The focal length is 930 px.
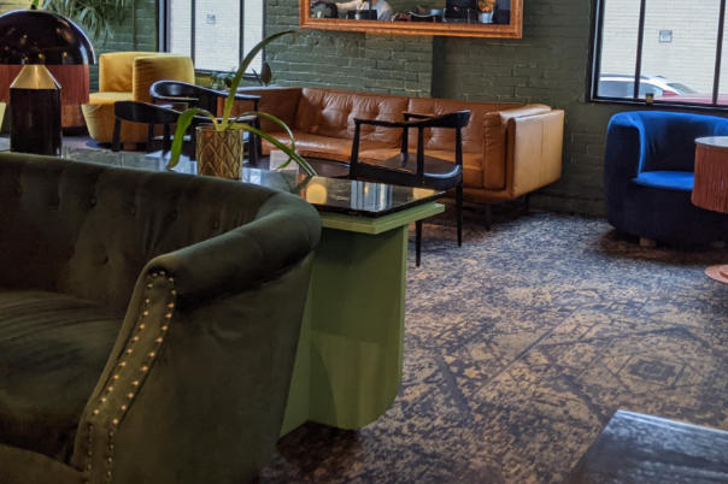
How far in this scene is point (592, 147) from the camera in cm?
704

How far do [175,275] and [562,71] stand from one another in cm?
572

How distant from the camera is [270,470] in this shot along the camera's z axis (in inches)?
107

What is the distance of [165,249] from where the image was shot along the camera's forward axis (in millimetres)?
2500

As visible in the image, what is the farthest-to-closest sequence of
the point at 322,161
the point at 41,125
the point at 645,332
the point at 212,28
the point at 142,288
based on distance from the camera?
the point at 212,28 > the point at 322,161 > the point at 645,332 > the point at 41,125 > the point at 142,288

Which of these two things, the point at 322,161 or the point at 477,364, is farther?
the point at 322,161

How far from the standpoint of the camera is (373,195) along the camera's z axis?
2.74m

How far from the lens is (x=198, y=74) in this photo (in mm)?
9341

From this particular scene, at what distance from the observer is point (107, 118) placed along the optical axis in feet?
28.7

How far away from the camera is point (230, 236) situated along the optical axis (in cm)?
199

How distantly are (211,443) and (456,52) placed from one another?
5.91m

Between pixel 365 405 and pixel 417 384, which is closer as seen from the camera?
pixel 365 405

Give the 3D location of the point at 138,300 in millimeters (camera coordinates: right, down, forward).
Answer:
(-448, 116, 1882)

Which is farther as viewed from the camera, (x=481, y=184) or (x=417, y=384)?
(x=481, y=184)

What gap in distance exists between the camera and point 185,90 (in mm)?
6698

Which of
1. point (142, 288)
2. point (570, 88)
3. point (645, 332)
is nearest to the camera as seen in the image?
point (142, 288)

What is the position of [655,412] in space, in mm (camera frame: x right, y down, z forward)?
(1003, 588, 3196)

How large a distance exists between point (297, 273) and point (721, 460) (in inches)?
51.8

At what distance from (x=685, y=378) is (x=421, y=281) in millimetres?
1703

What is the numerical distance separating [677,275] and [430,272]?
4.63ft

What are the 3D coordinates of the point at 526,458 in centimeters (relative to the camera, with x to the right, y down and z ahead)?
(49, 65, 283)

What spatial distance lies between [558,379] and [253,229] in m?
1.84

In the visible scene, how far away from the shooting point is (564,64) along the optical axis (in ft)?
23.1
